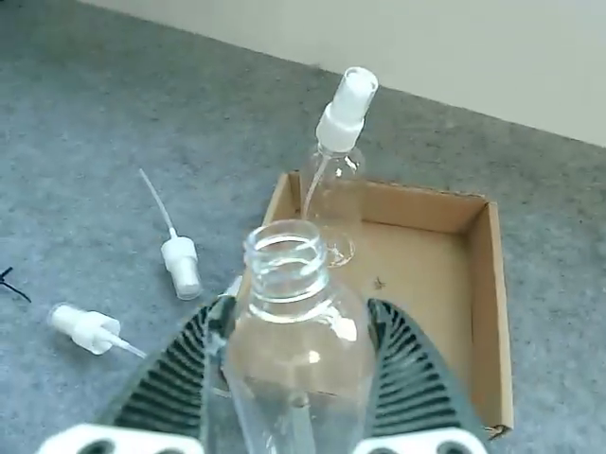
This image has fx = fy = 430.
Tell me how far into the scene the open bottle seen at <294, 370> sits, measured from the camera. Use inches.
It's roughly 4.1 in from the lens.
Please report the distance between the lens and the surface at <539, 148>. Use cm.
Approximately 39.8 cm.
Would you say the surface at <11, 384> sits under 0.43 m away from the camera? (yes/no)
yes
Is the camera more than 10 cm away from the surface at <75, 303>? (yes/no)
yes
